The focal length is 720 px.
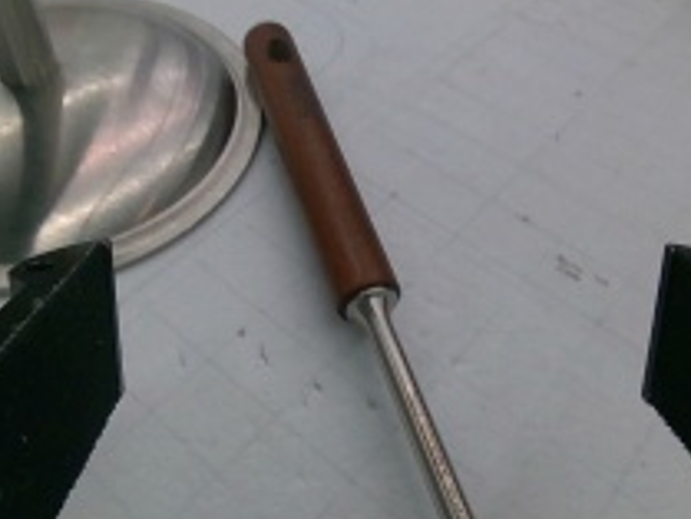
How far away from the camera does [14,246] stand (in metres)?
0.195

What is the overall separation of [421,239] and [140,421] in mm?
95

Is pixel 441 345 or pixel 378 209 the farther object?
pixel 378 209

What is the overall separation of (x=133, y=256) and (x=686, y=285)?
0.148 m

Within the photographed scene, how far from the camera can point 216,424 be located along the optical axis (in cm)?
17.2

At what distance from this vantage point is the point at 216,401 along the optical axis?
6.93 inches

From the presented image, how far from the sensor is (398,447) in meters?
0.172

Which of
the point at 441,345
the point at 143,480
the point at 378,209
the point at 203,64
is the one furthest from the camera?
the point at 203,64

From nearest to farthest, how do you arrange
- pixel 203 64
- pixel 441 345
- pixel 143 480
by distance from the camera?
pixel 143 480
pixel 441 345
pixel 203 64

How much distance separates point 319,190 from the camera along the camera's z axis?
20.0 cm

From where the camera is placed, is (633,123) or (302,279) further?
(633,123)

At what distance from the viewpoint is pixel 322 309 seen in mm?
196

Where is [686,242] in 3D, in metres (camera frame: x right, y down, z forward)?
(0.103, -0.005, 0.222)

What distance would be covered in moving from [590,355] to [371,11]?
0.552 ft

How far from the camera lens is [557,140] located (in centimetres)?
24.6

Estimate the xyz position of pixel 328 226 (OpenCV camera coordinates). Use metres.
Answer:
(-0.005, -0.009, 0.192)

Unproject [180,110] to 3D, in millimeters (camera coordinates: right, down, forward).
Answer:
(-55, -49, 234)

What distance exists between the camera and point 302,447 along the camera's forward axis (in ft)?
0.559

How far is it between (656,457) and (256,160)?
0.141m

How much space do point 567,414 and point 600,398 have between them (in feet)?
0.035

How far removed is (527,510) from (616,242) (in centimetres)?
9.2

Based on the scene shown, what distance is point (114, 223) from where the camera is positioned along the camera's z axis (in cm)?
20.4
